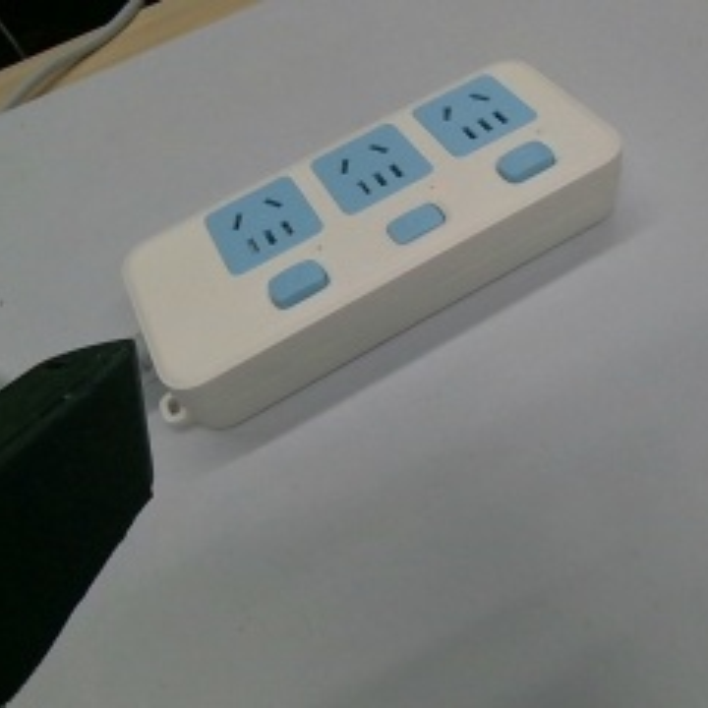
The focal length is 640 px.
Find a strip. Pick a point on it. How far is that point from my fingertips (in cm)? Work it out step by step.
Where the fingertips would meet: pixel (467, 365), depth ≈ 11.2 cm
Strip: pixel (376, 240), depth ≈ 20.2 cm
Forward = object depth − fingertip depth = 20.2 − 11.2 = 9.0 cm
Right of the fingertips ≈ -2.1 cm
Down from the fingertips ≈ -3.8 cm
Straight-line distance = √(forward² + right² + down²) = √(9.0² + (-2.1)² + (-3.8)²) = 10.0 cm
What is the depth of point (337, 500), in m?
0.189
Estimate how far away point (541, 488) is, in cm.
17.9
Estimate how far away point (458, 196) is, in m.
0.206
